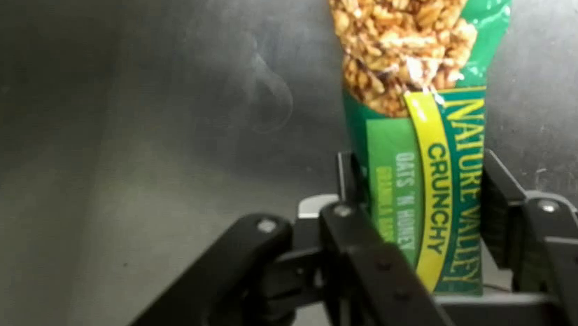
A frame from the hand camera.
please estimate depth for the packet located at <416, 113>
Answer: Around 0.138 m.
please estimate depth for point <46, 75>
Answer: Around 0.194 m.
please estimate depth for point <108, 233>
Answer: Around 0.217 m.
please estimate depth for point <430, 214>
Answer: Around 0.147 m.
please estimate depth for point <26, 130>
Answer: Around 0.202 m.
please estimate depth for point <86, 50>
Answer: Around 0.190 m.
